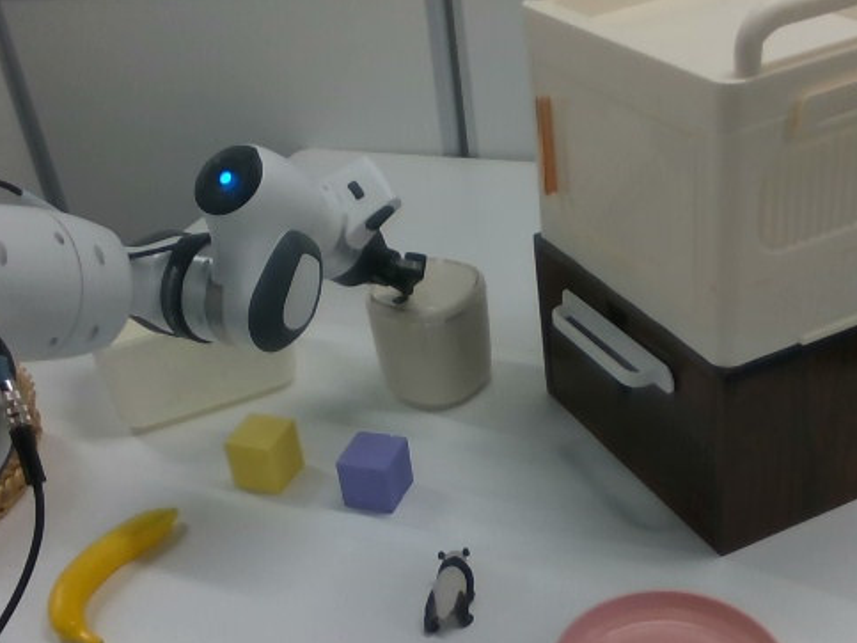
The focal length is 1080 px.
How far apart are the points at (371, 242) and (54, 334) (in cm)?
42.4
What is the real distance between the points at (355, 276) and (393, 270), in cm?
5.6
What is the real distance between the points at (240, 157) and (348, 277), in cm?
20.7
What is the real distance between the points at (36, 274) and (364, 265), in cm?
43.6
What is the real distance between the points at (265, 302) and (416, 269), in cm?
24.6
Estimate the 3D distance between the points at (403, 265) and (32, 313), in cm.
49.8
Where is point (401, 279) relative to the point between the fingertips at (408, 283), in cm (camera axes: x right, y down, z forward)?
-0.7, 0.1, -5.2
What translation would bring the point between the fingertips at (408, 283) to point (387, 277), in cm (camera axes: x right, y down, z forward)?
-2.1, 0.3, -8.3
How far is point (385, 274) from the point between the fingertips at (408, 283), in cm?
9.0
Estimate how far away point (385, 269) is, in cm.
114.8
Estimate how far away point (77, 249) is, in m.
0.75
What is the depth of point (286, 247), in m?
0.96
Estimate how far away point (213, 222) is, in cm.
94.1
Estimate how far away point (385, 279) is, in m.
1.17
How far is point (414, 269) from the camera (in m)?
1.16
